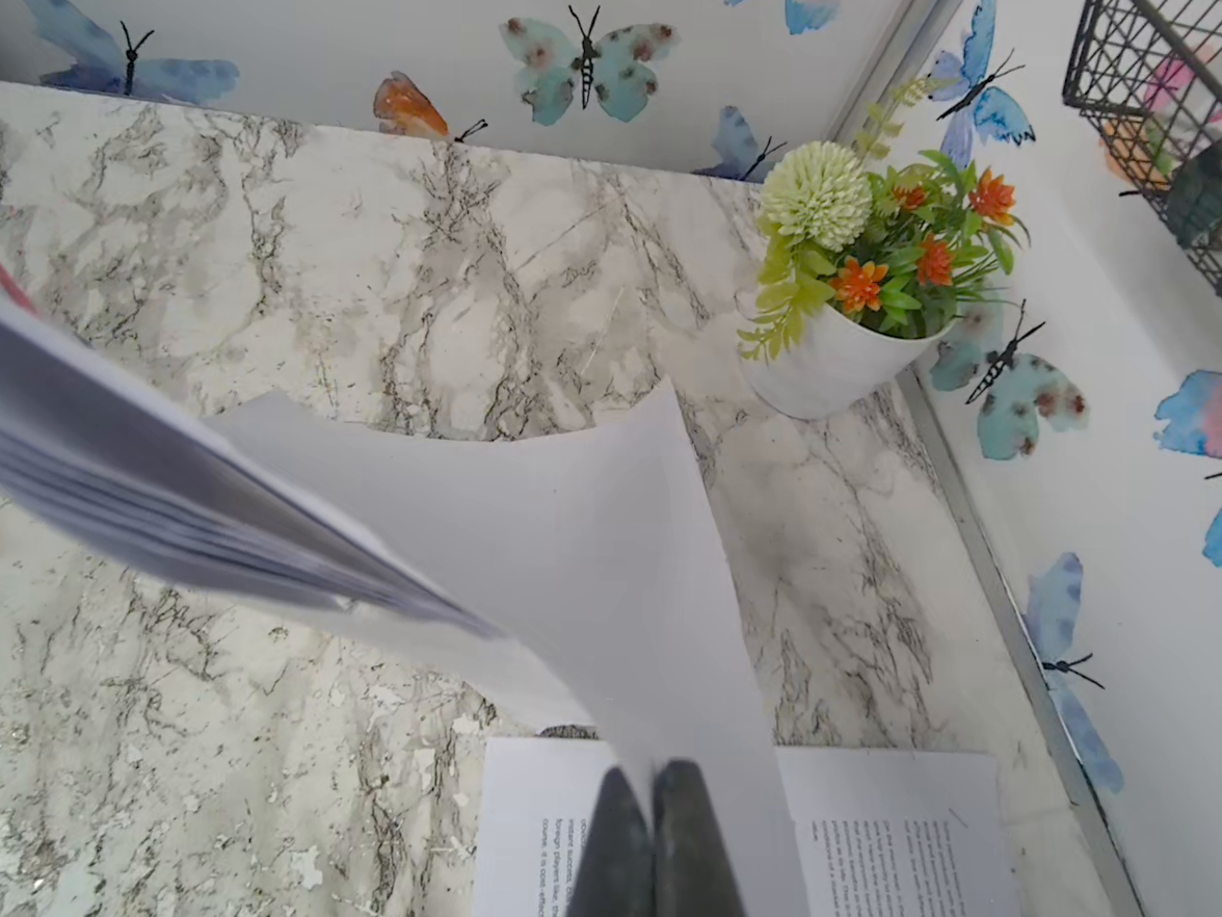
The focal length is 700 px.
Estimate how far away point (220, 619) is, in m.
0.346
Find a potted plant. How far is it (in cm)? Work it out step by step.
Location: (887, 247)
Edges: (789, 153), (924, 348)
Span in the image = √((924 − 789)² + (348 − 153)²) = 237 px
Actual span ≈ 14.3 cm
Distance from the camera = focal length × actual span ÷ span in the image = 700 × 14.3 ÷ 237 = 42.2 cm
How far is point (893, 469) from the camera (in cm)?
52.0
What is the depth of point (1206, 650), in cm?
39.1
